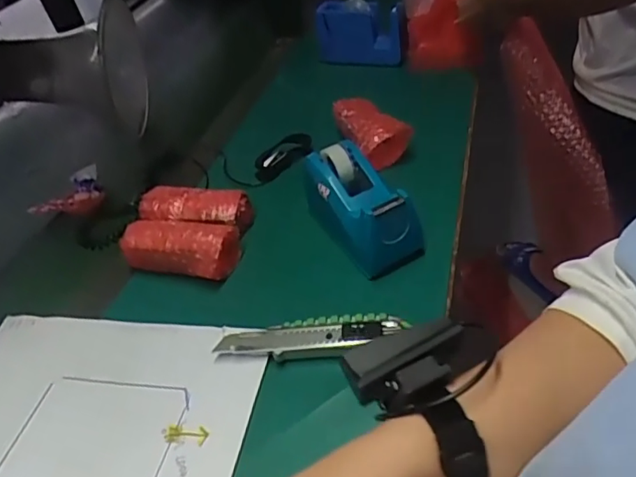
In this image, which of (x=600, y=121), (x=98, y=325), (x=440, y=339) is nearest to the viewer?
(x=440, y=339)

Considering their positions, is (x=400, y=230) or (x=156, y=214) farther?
(x=156, y=214)

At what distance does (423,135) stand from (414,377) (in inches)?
30.68

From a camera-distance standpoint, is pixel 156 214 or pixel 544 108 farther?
pixel 544 108

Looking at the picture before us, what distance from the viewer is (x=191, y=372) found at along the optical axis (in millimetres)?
436

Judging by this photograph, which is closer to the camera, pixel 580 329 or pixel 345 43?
pixel 580 329

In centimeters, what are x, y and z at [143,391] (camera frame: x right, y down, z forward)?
(-13.4, 11.8, 43.2)

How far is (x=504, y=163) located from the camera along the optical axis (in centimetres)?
85.3

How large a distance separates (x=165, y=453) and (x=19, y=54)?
54.0 centimetres

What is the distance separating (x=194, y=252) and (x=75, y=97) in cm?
37.9

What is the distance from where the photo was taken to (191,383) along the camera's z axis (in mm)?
429

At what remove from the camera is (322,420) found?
0.398 m

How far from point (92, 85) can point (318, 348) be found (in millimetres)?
510

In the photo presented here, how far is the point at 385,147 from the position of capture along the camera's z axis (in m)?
0.589

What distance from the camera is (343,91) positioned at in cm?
92.1

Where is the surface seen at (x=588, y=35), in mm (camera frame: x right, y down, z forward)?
(317, -238, 592)

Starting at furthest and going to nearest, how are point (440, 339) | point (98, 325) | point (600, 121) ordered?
point (600, 121) > point (98, 325) > point (440, 339)

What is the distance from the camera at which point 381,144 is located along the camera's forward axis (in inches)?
23.04

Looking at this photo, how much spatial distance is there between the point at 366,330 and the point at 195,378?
0.454 feet

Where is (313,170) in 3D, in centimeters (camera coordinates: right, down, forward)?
(-0.4, -6.5, 50.9)

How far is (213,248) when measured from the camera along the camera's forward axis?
48.9 centimetres

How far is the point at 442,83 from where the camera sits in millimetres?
847

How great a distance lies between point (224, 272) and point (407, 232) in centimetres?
17.3
